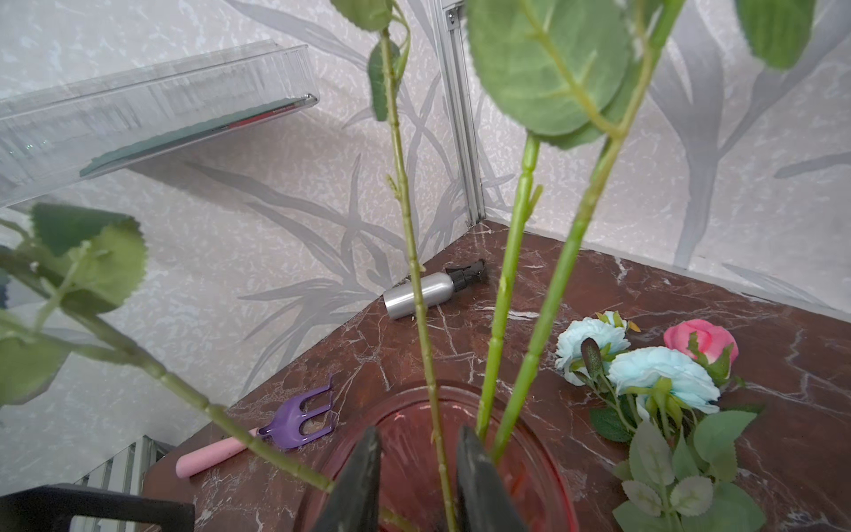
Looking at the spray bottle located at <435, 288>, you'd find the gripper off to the left in this shot.
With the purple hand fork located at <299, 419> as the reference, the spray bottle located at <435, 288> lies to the right in the picture.
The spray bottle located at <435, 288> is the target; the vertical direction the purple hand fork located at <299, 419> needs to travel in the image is up.
